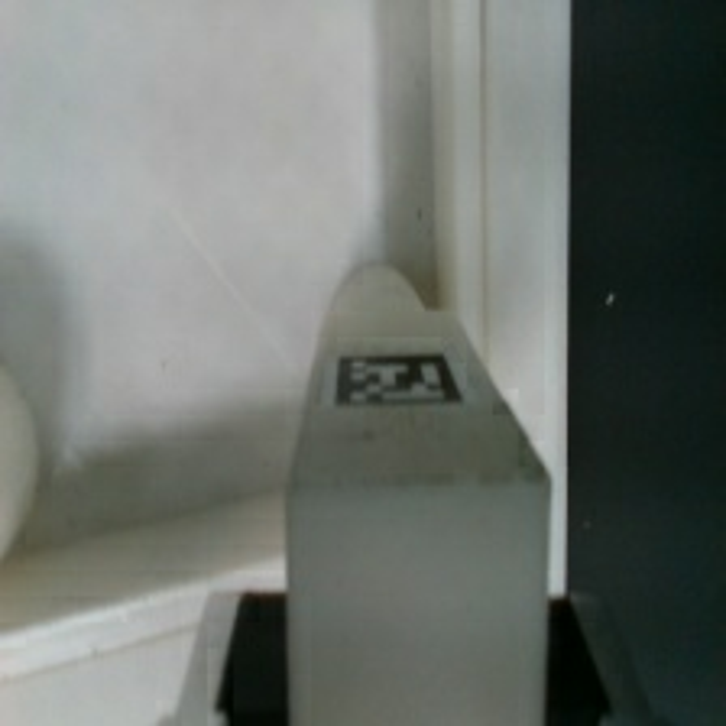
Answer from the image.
<question>Checking: how far is the point at <539, 526> from my camera right now?
A: 33 millimetres B: 18 millimetres C: 61 millimetres</question>
<answer>C</answer>
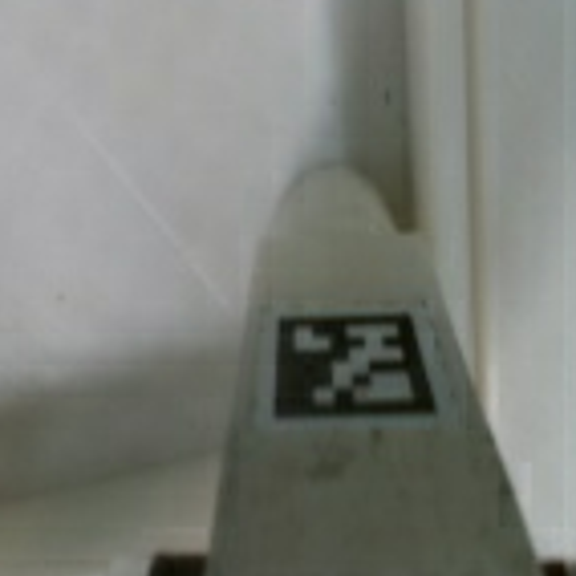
<question>Checking: how far is the point at <561, 135> from my camera right now?
A: 114 millimetres B: 62 millimetres</question>
<answer>A</answer>
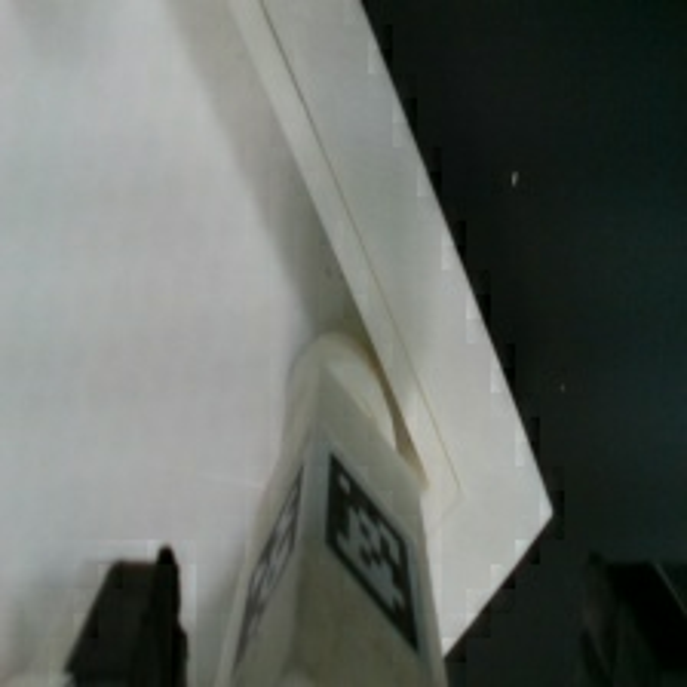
<question>Checking: how far is the point at <41, 338> from my camera right now?
A: 106 millimetres B: 150 millimetres C: 213 millimetres</question>
<answer>B</answer>
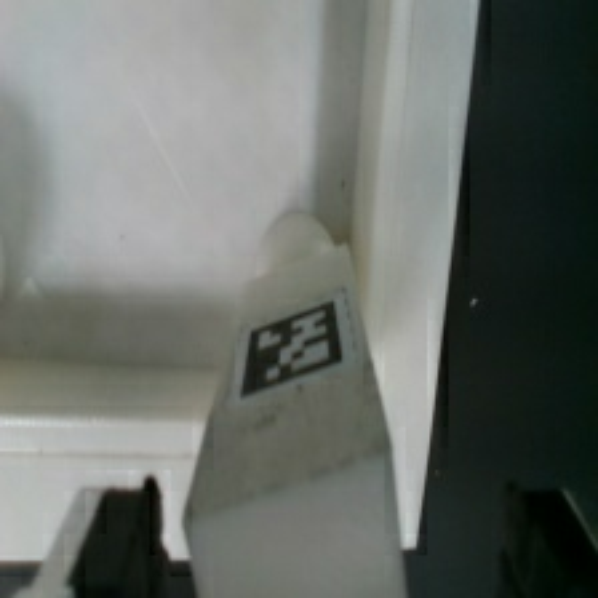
<question>Checking: how far is the point at <364, 375> from my camera right now?
A: 52 millimetres B: 77 millimetres</question>
<answer>B</answer>
